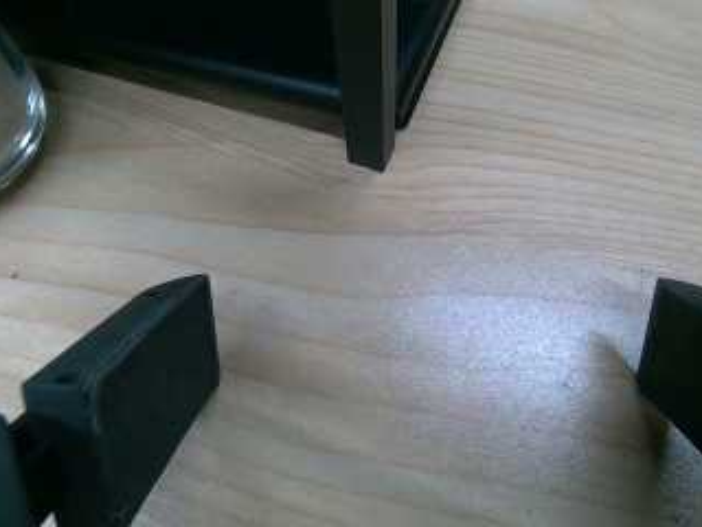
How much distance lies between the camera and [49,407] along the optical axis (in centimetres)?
6.5

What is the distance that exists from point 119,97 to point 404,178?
112 millimetres

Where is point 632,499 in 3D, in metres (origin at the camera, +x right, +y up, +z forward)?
(0.073, -0.061, 0.118)

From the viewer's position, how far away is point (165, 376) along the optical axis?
8.2cm

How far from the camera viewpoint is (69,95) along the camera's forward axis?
0.19m

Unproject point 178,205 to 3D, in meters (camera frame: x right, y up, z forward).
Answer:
(-0.057, 0.019, 0.163)

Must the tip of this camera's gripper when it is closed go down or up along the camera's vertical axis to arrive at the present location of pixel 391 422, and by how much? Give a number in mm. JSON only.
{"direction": "down", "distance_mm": 38}

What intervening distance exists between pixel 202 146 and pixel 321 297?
0.07 metres

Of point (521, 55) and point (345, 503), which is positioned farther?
point (521, 55)

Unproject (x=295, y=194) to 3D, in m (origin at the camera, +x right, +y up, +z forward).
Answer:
(-0.018, 0.023, 0.161)

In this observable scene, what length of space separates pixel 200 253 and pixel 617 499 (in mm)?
139

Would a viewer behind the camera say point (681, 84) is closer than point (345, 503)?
No

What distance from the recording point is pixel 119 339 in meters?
0.07

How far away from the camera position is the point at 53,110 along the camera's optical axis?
0.602 ft

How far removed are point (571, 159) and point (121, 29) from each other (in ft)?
0.53

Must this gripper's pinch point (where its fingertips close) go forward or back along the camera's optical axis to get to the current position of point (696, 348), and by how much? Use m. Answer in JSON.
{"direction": "back", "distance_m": 0.032}

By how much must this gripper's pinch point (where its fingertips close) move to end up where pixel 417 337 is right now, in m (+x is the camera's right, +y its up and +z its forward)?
(0.003, -0.015, 0.028)

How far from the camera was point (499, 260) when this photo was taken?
146 mm

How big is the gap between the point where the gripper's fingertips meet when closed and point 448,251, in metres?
0.04

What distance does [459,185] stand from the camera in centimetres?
15.7

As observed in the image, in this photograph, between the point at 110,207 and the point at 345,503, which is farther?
the point at 110,207

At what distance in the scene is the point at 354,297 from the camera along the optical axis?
14.6 centimetres

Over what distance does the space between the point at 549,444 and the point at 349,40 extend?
117 mm

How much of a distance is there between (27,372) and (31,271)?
0.107ft

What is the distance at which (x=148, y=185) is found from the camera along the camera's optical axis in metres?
0.17
